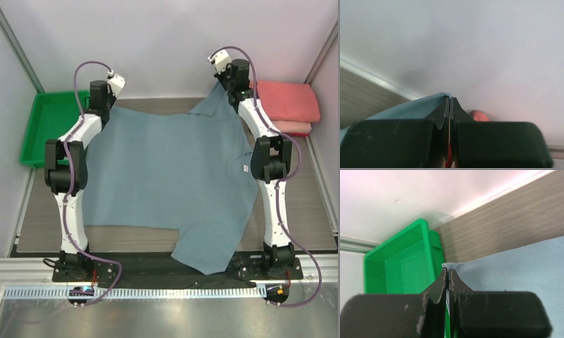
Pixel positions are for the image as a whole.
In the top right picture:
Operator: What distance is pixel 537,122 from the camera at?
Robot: 0.289 meters.
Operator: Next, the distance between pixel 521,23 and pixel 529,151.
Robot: 0.132 meters.
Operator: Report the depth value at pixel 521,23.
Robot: 0.130 meters.
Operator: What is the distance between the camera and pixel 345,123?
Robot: 0.233 meters.
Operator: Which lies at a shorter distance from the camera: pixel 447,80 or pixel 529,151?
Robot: Pixel 529,151.
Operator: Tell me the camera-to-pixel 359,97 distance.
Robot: 0.256 meters.
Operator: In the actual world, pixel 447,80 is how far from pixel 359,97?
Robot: 0.170 meters.
